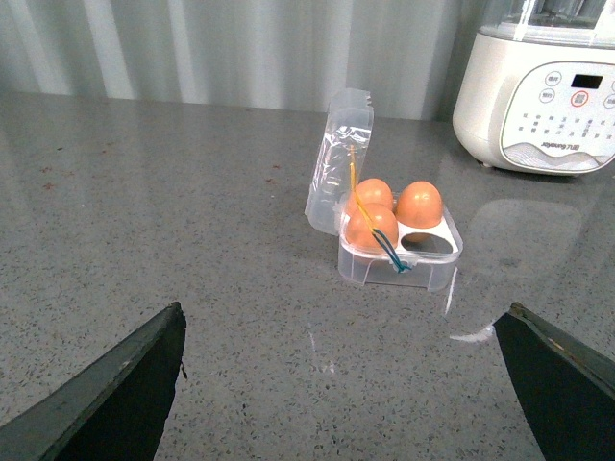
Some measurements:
### Using depth, how far is the point at column 602, row 385 from the point at column 26, row 85?
[a] 0.997 m
[b] 0.655 m
[a] 0.997 m

### Estimate how far from the lens the point at column 531, row 335 is.
[a] 0.087 m
[b] 0.010 m
[c] 0.021 m
[d] 0.042 m
[a] 0.087 m

### What is the distance between the camera and the point at column 391, row 294?
[a] 0.126 m
[b] 0.197 m
[c] 0.080 m
[d] 0.308 m
[d] 0.308 m

### Range to the point at column 26, row 85?
[a] 0.772 m
[b] 0.369 m
[a] 0.772 m

### Which is the more distant of the point at column 135, row 401 and the point at column 519, row 239?
[a] the point at column 135, row 401
[b] the point at column 519, row 239
[b] the point at column 519, row 239

### distance camera the point at column 602, row 385
[a] 0.033 m
[b] 0.070 m
[b] 0.070 m

### Could you estimate how far the point at column 104, row 142 is from the camera?
[a] 0.561 m
[b] 2.129 m
[c] 1.093 m
[d] 4.146 m
[a] 0.561 m

